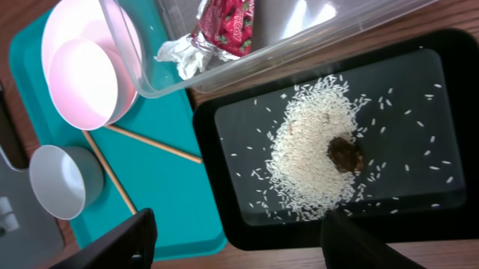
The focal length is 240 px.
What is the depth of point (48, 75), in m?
0.328
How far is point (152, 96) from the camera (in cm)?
22.4
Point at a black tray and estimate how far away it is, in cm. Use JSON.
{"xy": [446, 48], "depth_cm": 22.0}
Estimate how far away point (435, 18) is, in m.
0.227
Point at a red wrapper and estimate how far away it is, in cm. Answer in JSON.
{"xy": [225, 25], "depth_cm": 24.4}
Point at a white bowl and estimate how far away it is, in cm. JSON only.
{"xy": [65, 168], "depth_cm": 41.5}
